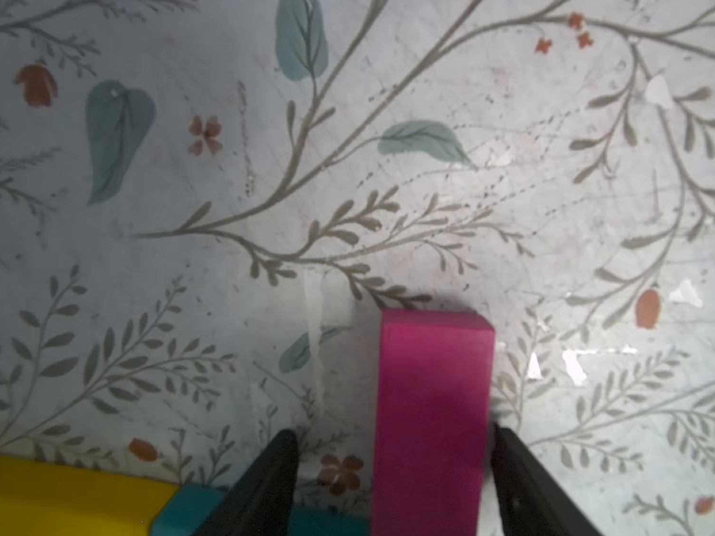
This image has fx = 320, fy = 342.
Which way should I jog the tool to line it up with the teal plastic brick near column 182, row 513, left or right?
left
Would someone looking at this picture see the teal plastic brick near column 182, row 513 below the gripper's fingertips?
yes
